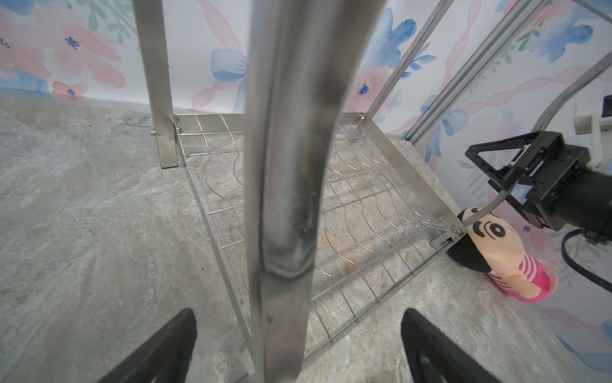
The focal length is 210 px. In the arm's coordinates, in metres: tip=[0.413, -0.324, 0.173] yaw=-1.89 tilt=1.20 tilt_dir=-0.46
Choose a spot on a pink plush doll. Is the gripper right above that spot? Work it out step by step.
Pink plush doll: pixel (497, 252)
Where the gripper would land: (242, 360)
Gap right in the image ≈ 0.356 m
Gap up in the image ≈ 0.127 m
Image right, in the arm's axes = (cos(yaw), sin(yaw)) = (cos(-1.89), sin(-1.89)) = (-0.314, -0.949)
Image up, in the arm's axes = (-sin(yaw), cos(yaw)) = (0.949, -0.314)
Move = gap right × image right + gap up × image up = 0.356 × (-0.314, -0.949) + 0.127 × (0.949, -0.314) = (0.009, -0.378) m
New position = tip + move = (0.413, -0.324) + (0.009, -0.378) = (0.422, -0.702) m
Length of the move = √(0.009² + (-0.378)²) = 0.378 m
Lined up (within 0.02 m)? 0.378 ≥ 0.02, so no
